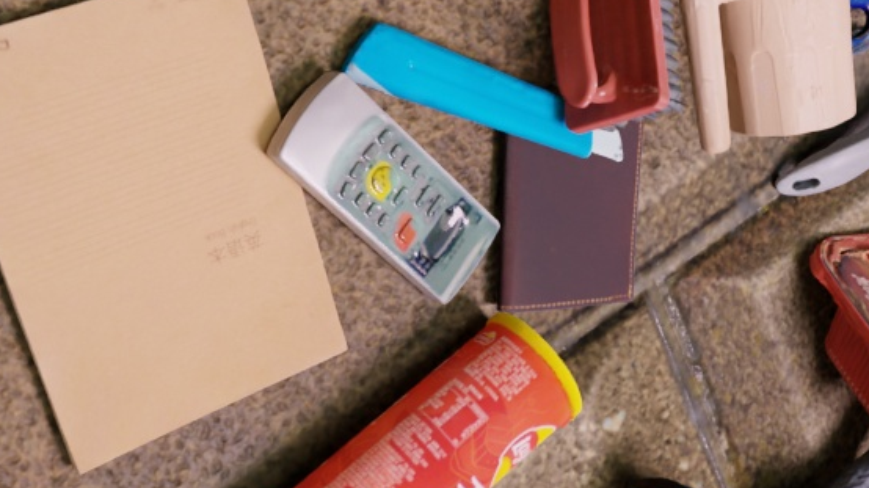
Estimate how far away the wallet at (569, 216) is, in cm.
81.6
